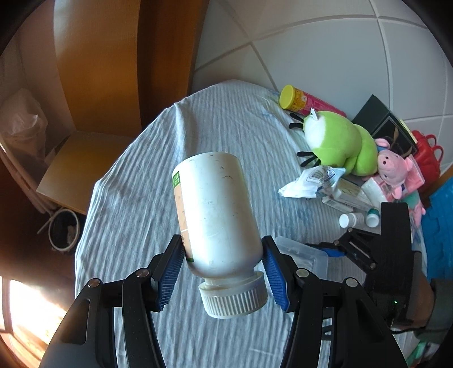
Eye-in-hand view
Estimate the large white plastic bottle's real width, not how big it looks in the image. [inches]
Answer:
Around 2 in across.
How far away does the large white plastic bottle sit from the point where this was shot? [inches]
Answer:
I'd estimate 4 in.
